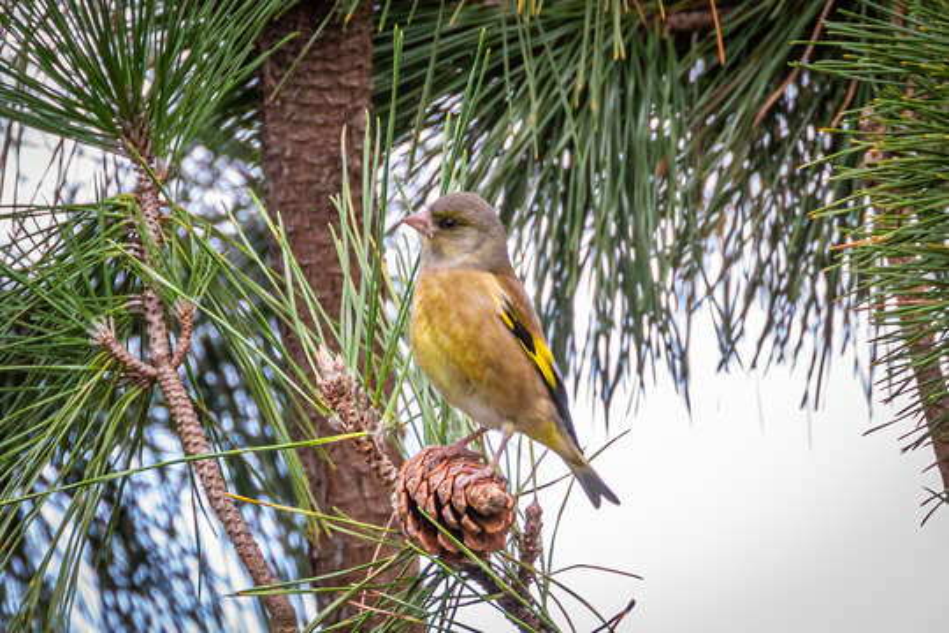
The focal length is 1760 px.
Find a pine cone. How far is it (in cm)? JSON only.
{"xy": [452, 503], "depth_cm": 56.8}
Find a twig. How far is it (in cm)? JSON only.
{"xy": [354, 412], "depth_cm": 58.3}
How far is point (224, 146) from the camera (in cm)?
94.3
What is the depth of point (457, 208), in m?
0.704
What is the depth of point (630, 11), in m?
0.875
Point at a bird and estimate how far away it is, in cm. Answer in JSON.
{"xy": [487, 336], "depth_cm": 71.7}
